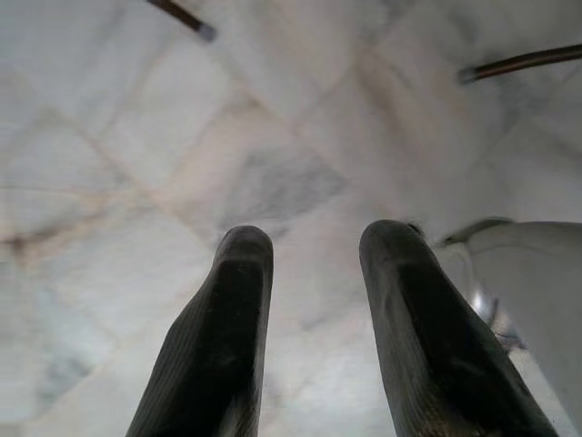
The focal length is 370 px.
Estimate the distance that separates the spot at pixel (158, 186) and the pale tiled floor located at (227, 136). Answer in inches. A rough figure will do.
6

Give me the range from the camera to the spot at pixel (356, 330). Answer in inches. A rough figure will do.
25

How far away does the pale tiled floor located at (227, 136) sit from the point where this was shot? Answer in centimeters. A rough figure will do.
64

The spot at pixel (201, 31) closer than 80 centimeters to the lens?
yep

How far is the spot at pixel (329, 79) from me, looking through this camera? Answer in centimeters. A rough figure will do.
64

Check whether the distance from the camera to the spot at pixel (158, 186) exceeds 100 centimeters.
nope

